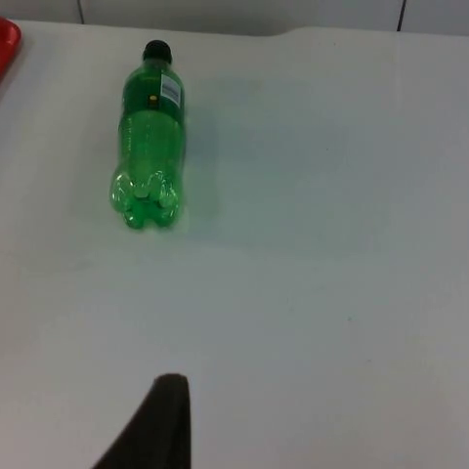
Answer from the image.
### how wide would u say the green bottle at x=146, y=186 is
The green bottle at x=146, y=186 is approximately 0.059 m in width.

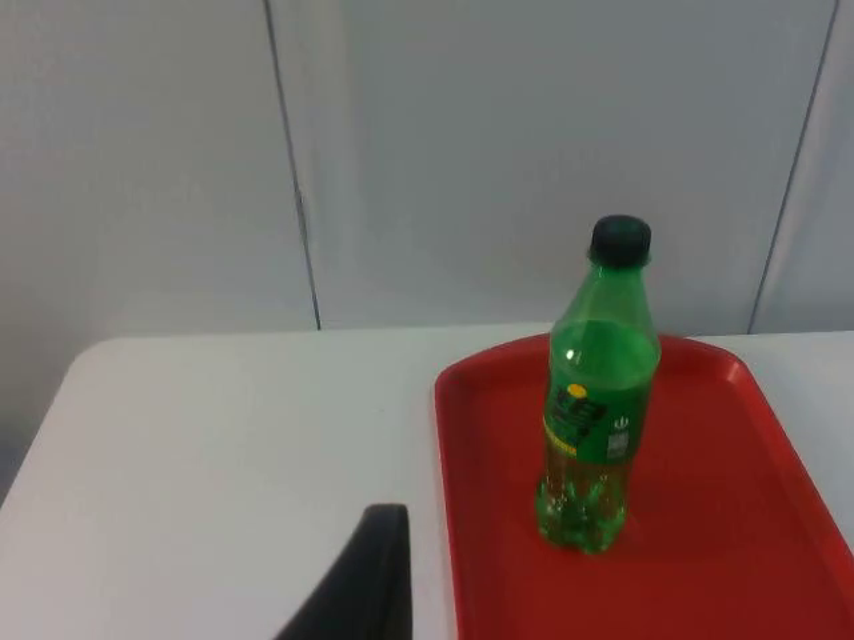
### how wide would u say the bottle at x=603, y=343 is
The bottle at x=603, y=343 is approximately 0.055 m in width.

